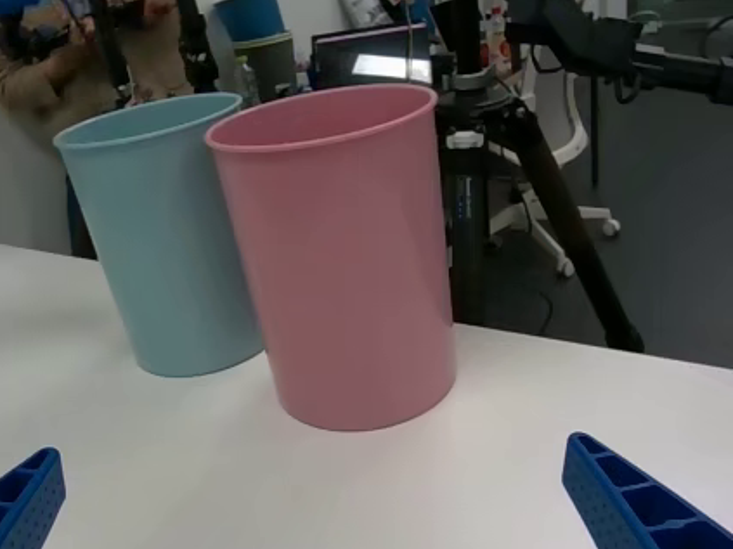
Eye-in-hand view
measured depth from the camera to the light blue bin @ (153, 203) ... 54 cm
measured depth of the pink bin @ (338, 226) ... 43 cm
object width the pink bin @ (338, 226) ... 14 cm
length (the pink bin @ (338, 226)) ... 27 cm
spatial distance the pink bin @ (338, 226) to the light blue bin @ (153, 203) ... 18 cm
